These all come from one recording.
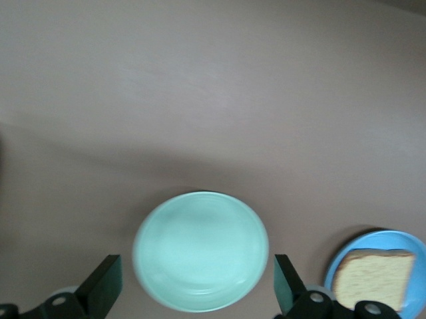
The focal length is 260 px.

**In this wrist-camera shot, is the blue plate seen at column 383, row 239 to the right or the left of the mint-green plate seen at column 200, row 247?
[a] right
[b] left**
a

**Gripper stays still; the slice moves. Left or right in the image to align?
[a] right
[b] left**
b

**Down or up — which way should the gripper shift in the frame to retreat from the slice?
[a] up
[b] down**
a

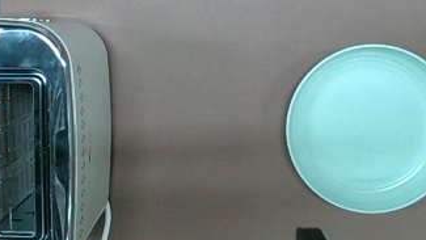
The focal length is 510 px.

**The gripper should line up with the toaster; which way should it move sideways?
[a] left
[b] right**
a

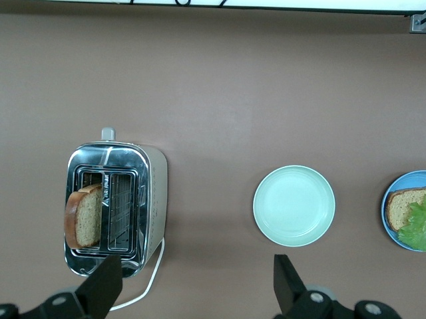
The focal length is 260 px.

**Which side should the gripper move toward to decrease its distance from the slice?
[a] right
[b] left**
b

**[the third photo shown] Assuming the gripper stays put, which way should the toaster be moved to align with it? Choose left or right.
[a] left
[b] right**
b

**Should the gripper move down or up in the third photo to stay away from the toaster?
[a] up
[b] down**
b

